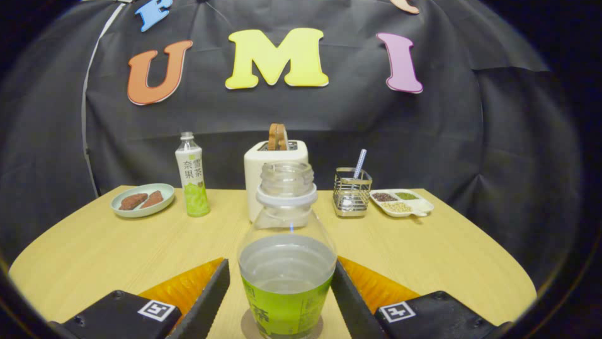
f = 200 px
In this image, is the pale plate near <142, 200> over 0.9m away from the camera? no
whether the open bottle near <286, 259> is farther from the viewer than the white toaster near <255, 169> no
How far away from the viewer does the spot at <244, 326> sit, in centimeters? 15.6cm
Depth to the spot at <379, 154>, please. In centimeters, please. 66.6cm
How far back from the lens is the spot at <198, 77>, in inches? 21.9in
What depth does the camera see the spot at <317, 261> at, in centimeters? 10.5cm
